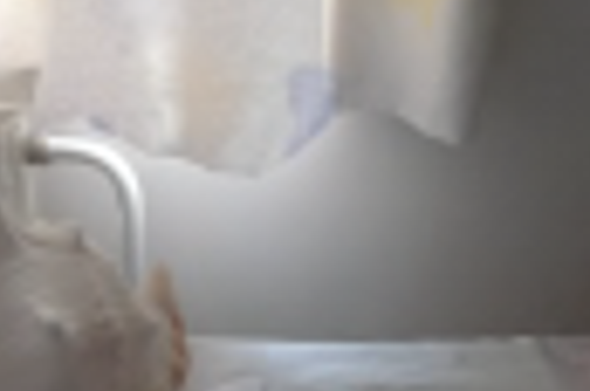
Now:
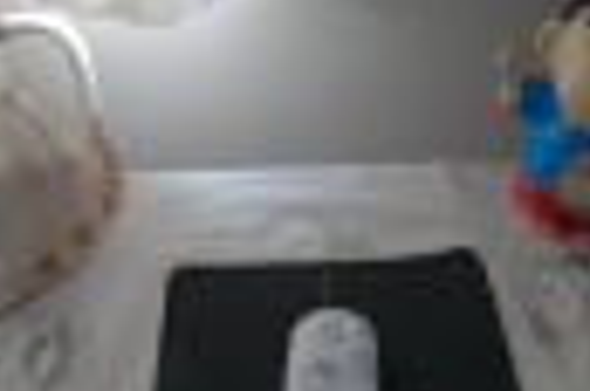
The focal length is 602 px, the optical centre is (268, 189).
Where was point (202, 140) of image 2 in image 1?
[247, 299]
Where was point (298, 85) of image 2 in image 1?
[359, 248]
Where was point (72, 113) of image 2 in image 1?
[122, 260]
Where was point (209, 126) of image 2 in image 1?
[257, 285]
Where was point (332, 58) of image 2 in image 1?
[398, 221]
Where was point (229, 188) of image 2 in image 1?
[313, 364]
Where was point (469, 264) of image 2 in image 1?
out of view
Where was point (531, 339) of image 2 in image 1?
out of view
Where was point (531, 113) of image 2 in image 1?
out of view
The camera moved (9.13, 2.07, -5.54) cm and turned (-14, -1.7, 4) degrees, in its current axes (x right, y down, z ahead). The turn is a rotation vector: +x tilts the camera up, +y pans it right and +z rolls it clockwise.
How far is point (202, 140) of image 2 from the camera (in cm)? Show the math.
Same point in image 1: (247, 299)
Lens distortion: small
With the camera's turn undone = (247, 299) rotated by (14, 1.7, -4) degrees = (268, 151)
Shift in x = 268 - 202 = 66 px
Pixels from centre = 268 - 268 = 0 px
Depth = (focal length × move right - pixels from centre × move ahead) / shift = (602 × 9.13 - 0 × (-5.54)) / 66 = (5496.26 - 0) / 66 = 5496.26 / 66 = 83.3 cm
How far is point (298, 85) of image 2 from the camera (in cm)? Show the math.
Same point in image 1: (359, 248)
Lens distortion: small
With the camera's turn undone = (359, 248) rotated by (14, 1.7, -4) degrees = (377, 93)
Shift in x = 377 - 298 = 79 px
Pixels from centre = 377 - 268 = 109 px
Depth = (focal length × move right - pixels from centre × move ahead) / shift = (602 × 9.13 - 109 × (-5.54)) / 79 = (5496.26 - (-603.86)) / 79 = 6100.12 / 79 = 77.2 cm
